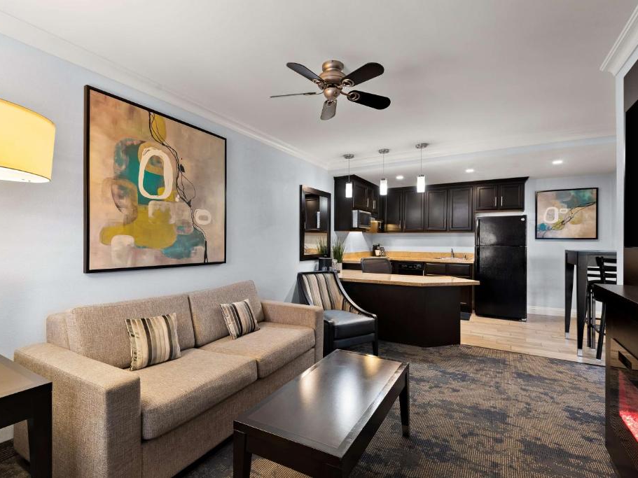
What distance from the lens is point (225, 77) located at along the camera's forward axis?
8.30 feet

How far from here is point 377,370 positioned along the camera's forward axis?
6.93 ft

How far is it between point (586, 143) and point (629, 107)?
2.17 m

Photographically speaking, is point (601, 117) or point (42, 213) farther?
point (601, 117)

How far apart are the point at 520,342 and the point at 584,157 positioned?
2.47 meters

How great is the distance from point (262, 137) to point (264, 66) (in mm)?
1480

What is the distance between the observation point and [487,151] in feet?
13.7

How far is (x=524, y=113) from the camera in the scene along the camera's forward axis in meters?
3.20

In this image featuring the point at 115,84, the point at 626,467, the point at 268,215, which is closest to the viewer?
the point at 626,467

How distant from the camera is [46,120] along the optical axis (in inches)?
57.0

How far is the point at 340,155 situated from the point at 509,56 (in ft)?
8.80

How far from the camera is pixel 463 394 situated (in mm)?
2720

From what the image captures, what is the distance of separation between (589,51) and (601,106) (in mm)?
1144

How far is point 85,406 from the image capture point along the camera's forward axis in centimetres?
148

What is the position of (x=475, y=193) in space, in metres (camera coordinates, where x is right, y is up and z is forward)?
(2.79, 0.81, 6.02)

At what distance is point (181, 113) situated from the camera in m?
2.91

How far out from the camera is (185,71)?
2455 mm

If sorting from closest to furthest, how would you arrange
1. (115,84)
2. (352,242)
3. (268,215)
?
(115,84) < (268,215) < (352,242)

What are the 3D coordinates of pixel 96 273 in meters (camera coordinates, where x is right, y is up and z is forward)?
(-1.52, -0.24, 2.29)

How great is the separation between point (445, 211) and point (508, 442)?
15.6 feet

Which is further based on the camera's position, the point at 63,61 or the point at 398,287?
the point at 398,287

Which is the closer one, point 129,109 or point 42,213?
point 42,213

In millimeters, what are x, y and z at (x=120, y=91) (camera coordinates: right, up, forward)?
(-1451, 1081, 2445)
